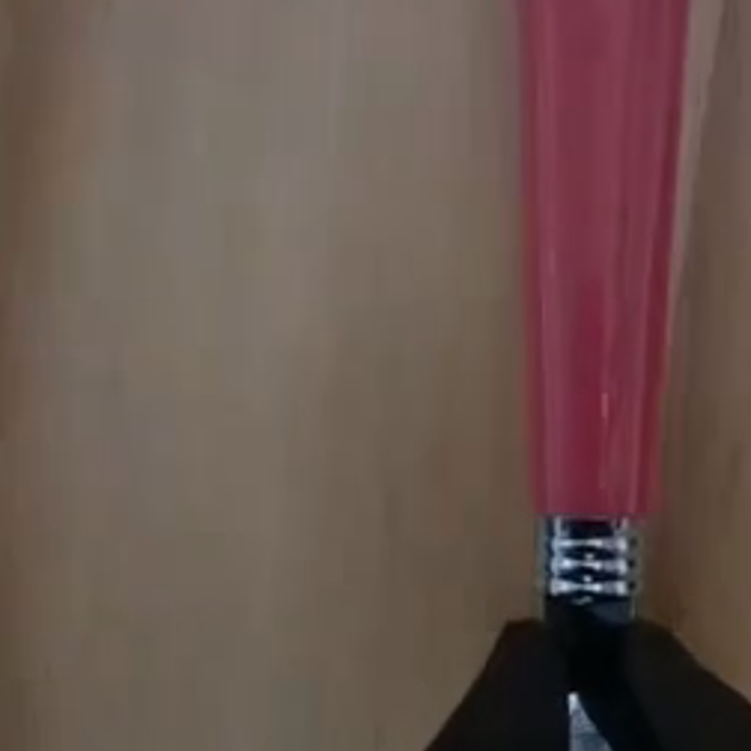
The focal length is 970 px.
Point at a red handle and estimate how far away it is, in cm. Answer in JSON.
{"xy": [591, 394], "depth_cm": 10.3}
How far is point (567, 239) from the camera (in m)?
0.100
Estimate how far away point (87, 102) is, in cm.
10.6
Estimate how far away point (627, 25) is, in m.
0.096
